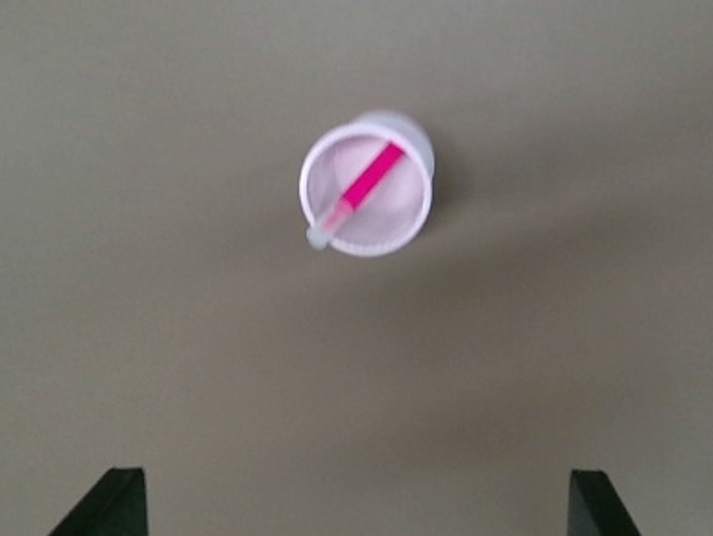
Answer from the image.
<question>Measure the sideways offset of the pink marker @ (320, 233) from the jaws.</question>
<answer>left by 4.9 cm</answer>
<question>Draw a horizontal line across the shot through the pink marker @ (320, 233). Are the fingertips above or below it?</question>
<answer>below</answer>
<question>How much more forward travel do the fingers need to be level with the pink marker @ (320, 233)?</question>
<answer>around 33.1 cm</answer>
